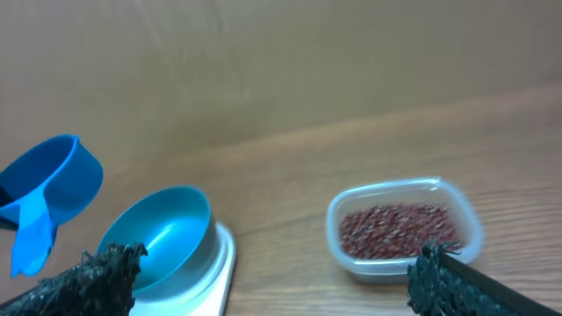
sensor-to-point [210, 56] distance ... 56.9 centimeters
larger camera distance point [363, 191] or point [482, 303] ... Point [363, 191]
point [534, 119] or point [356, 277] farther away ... Point [534, 119]
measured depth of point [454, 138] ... 49.8 centimeters
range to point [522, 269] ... 31.5 centimeters
